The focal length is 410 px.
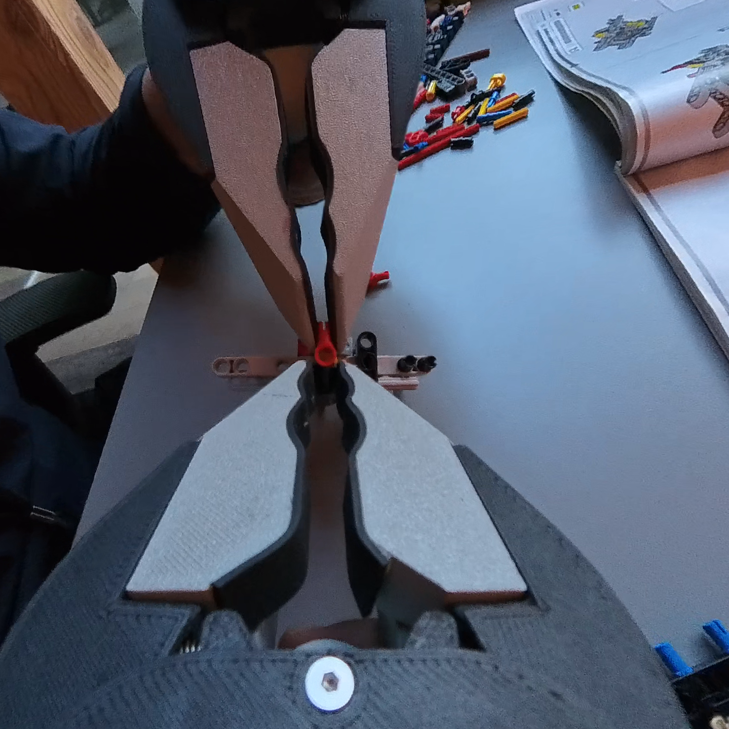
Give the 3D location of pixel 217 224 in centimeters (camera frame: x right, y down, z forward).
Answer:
(-13.2, -12.0, 36.1)

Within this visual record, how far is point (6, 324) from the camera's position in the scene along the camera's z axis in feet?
1.27

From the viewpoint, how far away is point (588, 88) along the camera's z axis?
11.22 inches

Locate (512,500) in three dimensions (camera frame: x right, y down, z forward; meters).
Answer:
(0.029, 0.028, 0.082)

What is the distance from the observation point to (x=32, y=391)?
1.478 feet

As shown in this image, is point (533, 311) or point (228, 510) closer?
point (228, 510)

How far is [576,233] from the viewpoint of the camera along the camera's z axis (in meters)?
0.24

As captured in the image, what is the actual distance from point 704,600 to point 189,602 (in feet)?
0.53

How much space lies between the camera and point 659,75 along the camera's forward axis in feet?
0.80

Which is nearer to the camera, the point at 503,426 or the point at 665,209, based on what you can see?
the point at 503,426

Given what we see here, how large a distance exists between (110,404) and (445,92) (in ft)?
1.43

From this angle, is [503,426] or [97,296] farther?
[97,296]

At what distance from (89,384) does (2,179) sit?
1312mm

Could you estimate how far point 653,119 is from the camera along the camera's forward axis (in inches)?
9.04

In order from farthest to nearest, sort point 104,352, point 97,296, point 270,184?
point 104,352 → point 97,296 → point 270,184

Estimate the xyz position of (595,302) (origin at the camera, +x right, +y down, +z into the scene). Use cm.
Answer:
(11.0, -2.8, 21.4)

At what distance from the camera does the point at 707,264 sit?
204 mm

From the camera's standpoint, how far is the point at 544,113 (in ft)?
1.04

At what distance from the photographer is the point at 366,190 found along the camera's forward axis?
0.14m

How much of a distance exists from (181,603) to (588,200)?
281 millimetres

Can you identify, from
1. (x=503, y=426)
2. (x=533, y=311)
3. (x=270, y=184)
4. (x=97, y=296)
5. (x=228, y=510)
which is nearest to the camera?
(x=228, y=510)

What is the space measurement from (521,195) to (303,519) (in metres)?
0.26

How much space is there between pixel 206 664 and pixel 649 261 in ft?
0.82
